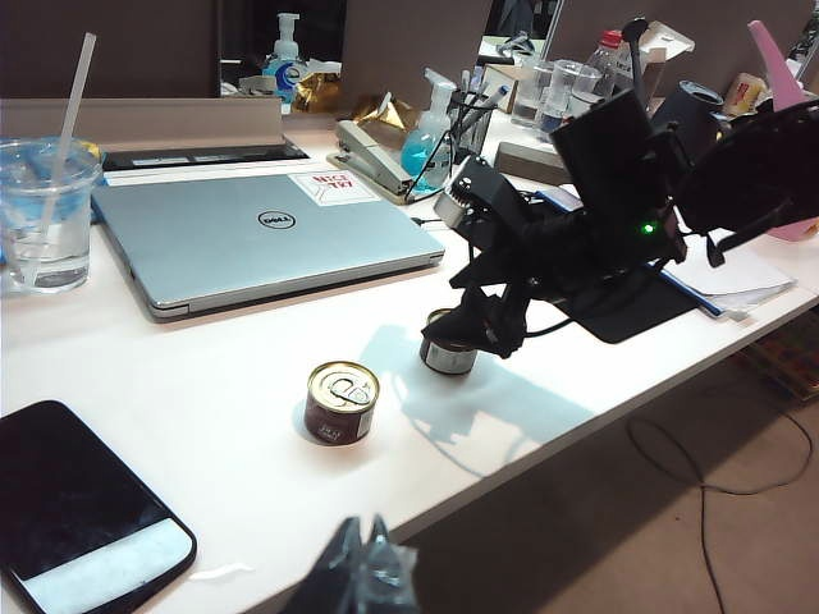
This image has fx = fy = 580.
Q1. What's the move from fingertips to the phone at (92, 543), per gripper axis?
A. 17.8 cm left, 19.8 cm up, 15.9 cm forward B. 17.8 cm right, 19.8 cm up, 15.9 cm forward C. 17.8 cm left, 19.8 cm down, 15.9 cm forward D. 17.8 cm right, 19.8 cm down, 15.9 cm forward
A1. C. 17.8 cm left, 19.8 cm down, 15.9 cm forward

